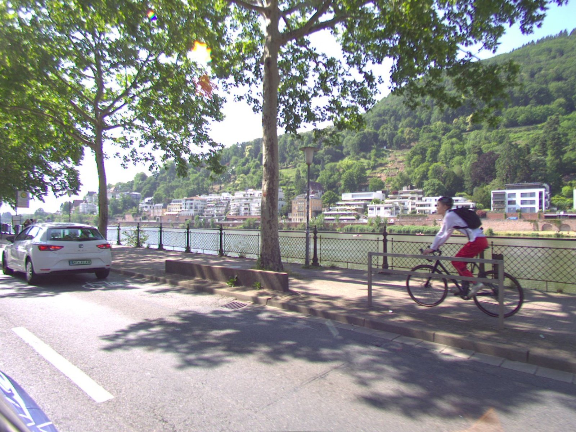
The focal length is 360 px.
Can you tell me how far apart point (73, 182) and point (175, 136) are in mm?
20758

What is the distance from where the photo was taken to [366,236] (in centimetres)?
1030

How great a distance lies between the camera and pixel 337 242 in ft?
36.2

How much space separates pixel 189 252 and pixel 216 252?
3.88 ft

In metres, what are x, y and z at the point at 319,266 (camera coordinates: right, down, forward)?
(0.91, 1.43, 10.36)

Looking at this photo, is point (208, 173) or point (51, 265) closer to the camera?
point (51, 265)

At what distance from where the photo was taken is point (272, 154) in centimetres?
956

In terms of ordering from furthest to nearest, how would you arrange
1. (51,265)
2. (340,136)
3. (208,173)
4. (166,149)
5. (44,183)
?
(44,183)
(208,173)
(166,149)
(340,136)
(51,265)

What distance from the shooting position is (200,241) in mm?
15714

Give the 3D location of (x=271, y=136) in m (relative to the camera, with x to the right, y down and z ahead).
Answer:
(-0.42, -2.07, 9.61)

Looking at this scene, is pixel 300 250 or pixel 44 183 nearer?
pixel 300 250

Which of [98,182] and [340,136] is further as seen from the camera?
[98,182]

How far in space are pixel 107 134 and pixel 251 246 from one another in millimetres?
12328

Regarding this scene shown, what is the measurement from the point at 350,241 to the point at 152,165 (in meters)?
13.2

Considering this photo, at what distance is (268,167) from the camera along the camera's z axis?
957 centimetres

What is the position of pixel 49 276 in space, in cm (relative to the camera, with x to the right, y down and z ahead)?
(-536, 133, 827)

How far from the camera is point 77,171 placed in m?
38.4

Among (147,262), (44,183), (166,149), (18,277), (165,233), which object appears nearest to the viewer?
(18,277)

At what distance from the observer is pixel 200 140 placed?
22.1 meters

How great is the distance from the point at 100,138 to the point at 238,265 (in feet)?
40.0

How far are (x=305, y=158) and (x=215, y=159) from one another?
11323mm

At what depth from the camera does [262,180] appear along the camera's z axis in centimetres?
970

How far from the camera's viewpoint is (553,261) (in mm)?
7270
